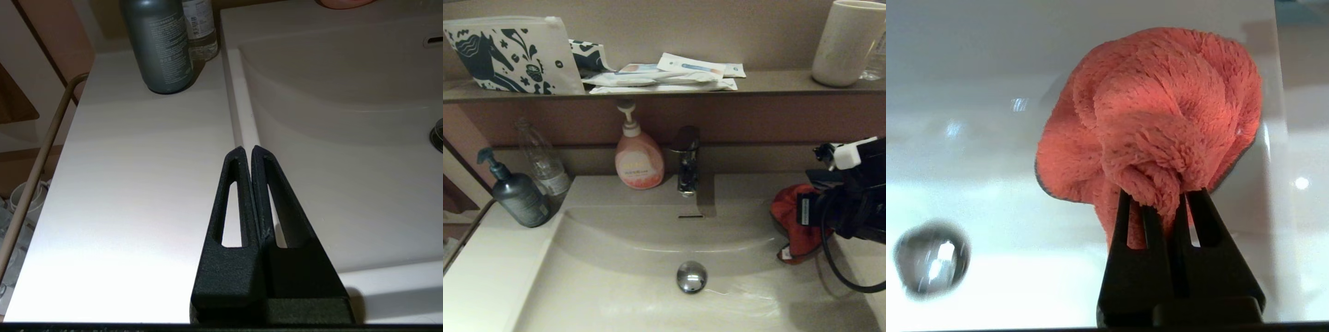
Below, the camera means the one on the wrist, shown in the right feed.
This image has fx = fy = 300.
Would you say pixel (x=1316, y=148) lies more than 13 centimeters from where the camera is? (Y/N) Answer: Y
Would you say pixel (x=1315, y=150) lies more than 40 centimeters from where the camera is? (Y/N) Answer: N
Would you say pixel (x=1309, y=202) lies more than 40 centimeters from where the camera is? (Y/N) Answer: N
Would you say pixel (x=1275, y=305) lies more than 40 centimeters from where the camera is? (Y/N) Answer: N
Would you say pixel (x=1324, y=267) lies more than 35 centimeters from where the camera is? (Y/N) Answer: N
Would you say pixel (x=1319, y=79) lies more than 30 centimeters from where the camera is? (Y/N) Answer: N
